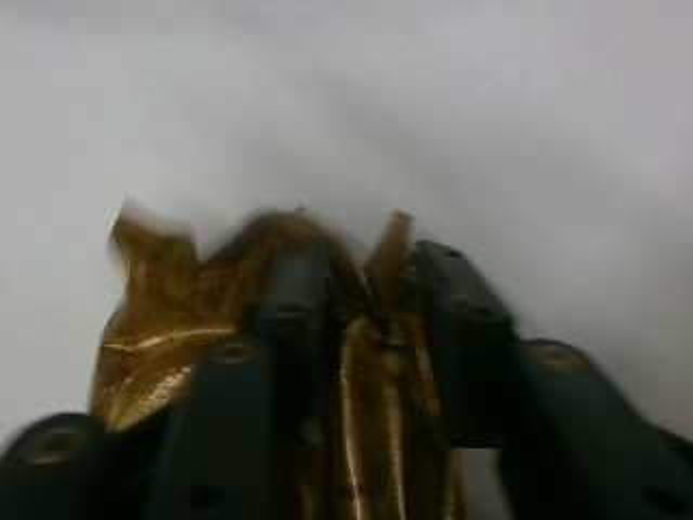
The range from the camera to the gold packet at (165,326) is 3 in.
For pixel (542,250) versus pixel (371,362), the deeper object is pixel (542,250).
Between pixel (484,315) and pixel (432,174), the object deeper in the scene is pixel (432,174).
